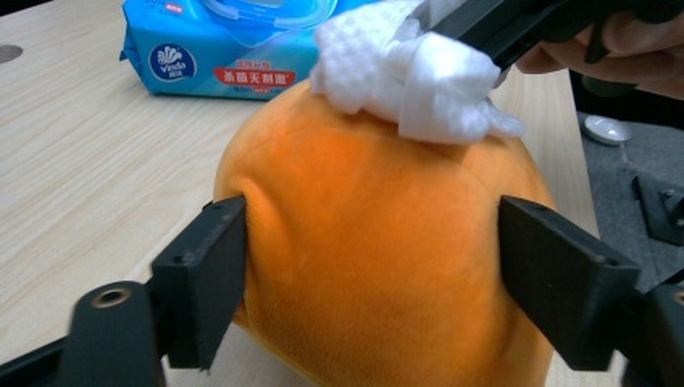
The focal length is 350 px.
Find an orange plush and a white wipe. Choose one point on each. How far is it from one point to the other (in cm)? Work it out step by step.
Orange plush: pixel (378, 305), depth ≈ 7.6 cm
White wipe: pixel (396, 71), depth ≈ 7.8 cm
Gap in the image plane ≈ 5.2 cm
Depth gap = 7.8 - 7.6 = 0.2 cm
Distance = √(gap in the image plane² + depth gap²) = √(5.2² + 0.2²) = 5.2 cm
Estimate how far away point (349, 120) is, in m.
0.092
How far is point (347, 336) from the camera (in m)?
0.078
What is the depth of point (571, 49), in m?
0.144
